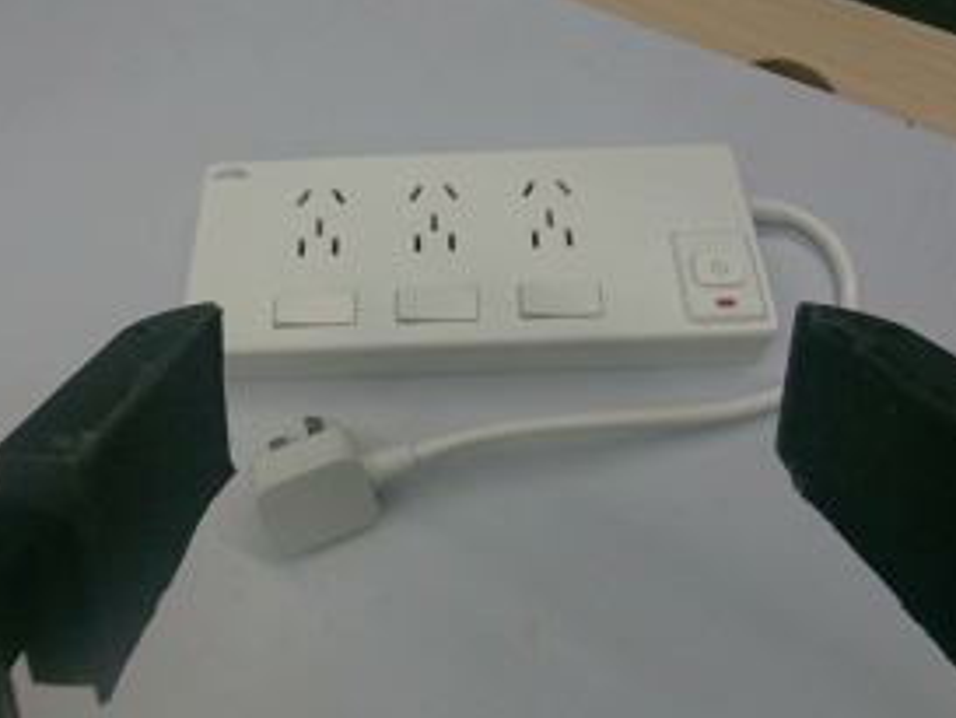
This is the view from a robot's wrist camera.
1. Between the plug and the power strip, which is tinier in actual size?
the plug
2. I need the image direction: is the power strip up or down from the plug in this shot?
up
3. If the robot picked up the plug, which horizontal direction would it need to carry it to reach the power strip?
right
